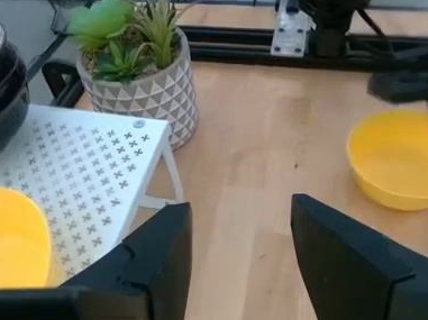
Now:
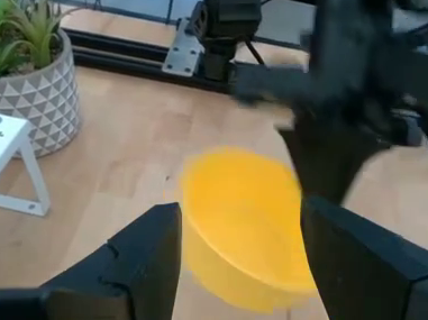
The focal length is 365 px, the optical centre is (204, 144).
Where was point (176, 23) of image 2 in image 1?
[274, 2]
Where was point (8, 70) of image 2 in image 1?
[135, 73]
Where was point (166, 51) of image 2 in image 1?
[271, 33]
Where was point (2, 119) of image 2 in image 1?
[145, 122]
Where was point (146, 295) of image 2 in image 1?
on the gripper
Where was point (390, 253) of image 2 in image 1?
on the gripper
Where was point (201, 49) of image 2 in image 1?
[312, 26]
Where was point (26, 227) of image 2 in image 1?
hidden
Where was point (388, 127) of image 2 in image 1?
moved
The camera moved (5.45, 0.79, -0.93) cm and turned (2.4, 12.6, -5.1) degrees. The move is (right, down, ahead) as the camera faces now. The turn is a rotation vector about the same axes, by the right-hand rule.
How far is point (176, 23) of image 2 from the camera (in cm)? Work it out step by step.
Match in image 1: (274, 2)
Lens distortion: small
Corrected for the turn = (274, 2) rotated by (-2.4, -12.6, 5.1) degrees = (204, 25)
Shift in x = 204 - 176 = 28 px
Pixels from centre = 204 - 204 = 0 px
Depth = (focal length · move right - pixels from centre · move ahead) / shift = (365 · 5.45 - 0 · (-0.93)) / 28 = (1989.25 - 0) / 28 = 1989.25 / 28 = 71.0 cm
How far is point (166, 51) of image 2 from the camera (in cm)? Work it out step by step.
Match in image 1: (271, 33)
Lens distortion: small
Corrected for the turn = (271, 33) rotated by (-2.4, -12.6, 5.1) degrees = (198, 54)
Shift in x = 198 - 166 = 32 px
Pixels from centre = 198 - 204 = -6 px
Depth = (focal length · move right - pixels from centre · move ahead) / shift = (365 · 5.45 - (-6) · (-0.93)) / 32 = (1989.25 - 5.58) / 32 = 1983.67 / 32 = 62.0 cm
